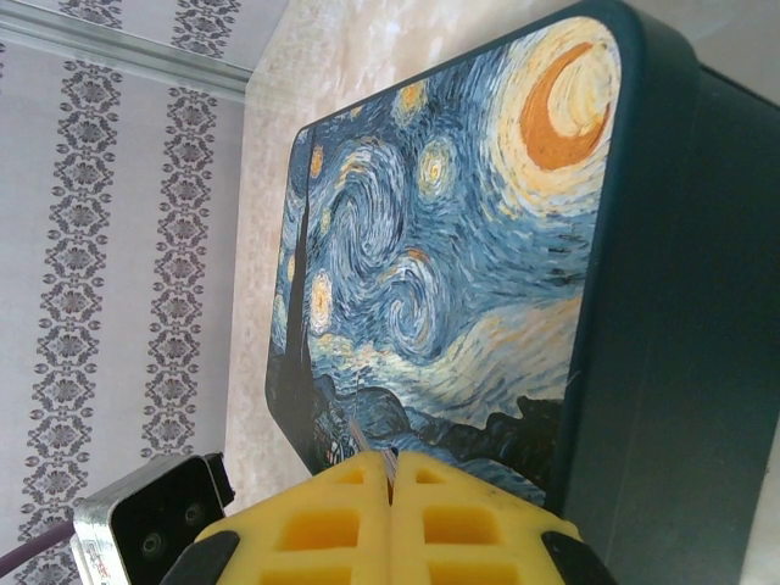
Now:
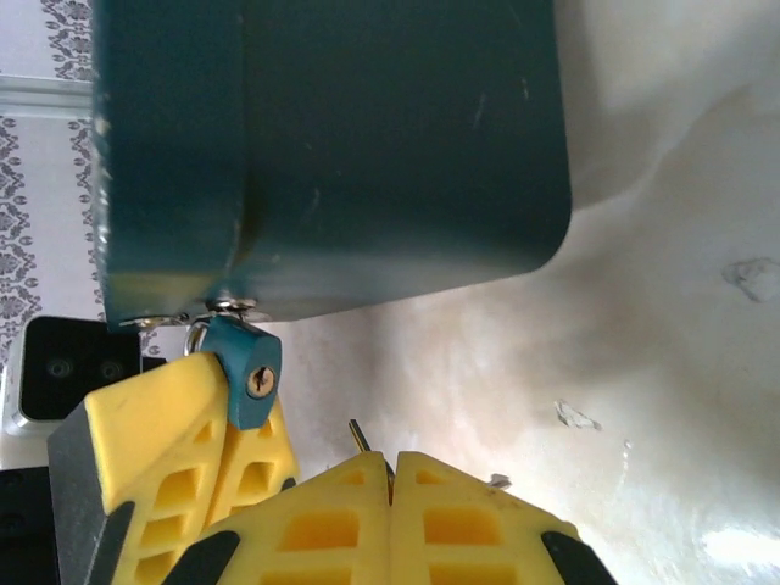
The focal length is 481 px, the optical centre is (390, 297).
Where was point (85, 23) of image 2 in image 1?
[215, 9]
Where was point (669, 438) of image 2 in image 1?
out of view
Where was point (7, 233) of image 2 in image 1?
[91, 187]
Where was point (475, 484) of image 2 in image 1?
on the gripper
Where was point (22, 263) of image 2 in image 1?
[97, 220]
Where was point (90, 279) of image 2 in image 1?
[155, 248]
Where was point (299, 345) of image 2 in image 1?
hidden
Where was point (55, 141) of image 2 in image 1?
[153, 105]
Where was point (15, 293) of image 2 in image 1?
[85, 246]
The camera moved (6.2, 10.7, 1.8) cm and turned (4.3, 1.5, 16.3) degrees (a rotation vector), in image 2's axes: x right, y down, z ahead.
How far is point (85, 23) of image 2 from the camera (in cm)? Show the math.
In image 1: (215, 9)
Lens distortion: small
Without the rotation = (215, 9) rotated by (-4.3, -1.5, -16.3) degrees = (140, 112)
Parallax in y = 112 - 23 = 89 px
Pixels from centre = 112 - 297 = -185 px
Depth = (focal length · move down - pixels from centre · move ahead) / parallax = (481 · 10.7 - (-185) · 1.8) / 89 = (5146.7 - (-333)) / 89 = 5479.7 / 89 = 61.6 cm
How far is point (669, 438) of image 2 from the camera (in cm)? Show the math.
In image 1: out of view, so can't triangulate
Depth ≈ 9.4 cm
